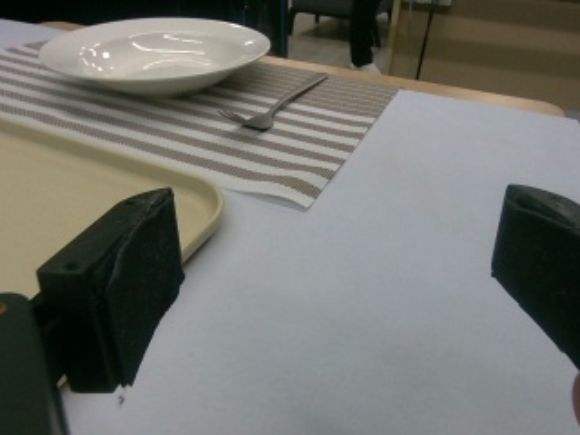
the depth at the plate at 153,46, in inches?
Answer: 17.8 inches
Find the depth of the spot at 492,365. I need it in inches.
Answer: 6.2 inches
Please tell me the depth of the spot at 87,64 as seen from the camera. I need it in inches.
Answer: 15.5 inches
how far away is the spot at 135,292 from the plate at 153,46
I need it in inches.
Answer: 17.6 inches
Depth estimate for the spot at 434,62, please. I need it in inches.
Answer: 56.0 inches
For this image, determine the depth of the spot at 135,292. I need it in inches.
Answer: 3.1 inches
